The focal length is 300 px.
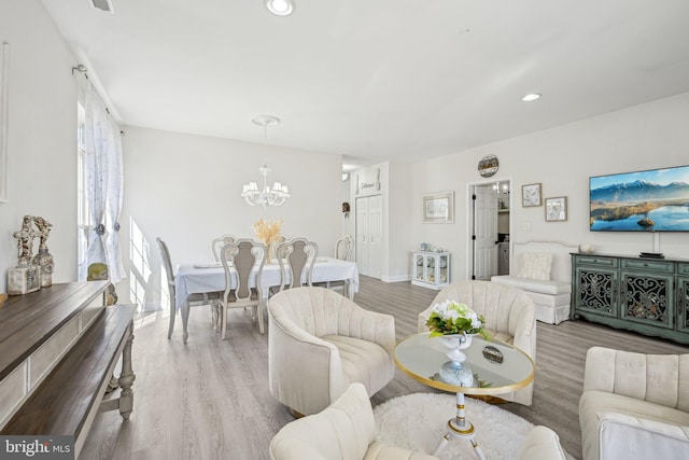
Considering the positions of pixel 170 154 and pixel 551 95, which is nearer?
pixel 551 95

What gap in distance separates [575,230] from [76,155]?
6.02 meters

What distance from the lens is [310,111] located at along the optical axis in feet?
13.1

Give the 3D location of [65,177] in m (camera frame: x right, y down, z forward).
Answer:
(-2.29, -0.43, 2.49)

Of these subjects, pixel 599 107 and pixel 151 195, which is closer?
pixel 599 107

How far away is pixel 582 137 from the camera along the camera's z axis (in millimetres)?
4285

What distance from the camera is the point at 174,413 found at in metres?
2.03

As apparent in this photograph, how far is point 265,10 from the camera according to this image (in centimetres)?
214

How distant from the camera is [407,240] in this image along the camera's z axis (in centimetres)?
724

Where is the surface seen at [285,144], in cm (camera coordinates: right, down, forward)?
(-107, -155, 556)

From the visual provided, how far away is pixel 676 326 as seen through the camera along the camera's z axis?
10.7ft

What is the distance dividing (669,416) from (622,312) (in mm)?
2995

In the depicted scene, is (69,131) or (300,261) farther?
(300,261)

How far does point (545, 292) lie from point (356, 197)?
5.03 metres

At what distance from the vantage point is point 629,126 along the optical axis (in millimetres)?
3857

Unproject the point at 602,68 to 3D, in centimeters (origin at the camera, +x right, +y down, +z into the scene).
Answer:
(245, -154, 289)

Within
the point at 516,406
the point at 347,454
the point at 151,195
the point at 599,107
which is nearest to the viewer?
the point at 347,454

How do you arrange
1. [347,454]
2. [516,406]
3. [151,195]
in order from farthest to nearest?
[151,195] → [516,406] → [347,454]

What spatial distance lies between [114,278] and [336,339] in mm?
2906

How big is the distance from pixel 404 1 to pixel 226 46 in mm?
1495

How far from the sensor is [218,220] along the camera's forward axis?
5.16 m

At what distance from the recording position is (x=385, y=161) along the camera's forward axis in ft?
22.8

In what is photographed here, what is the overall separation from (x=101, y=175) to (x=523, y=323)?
403cm
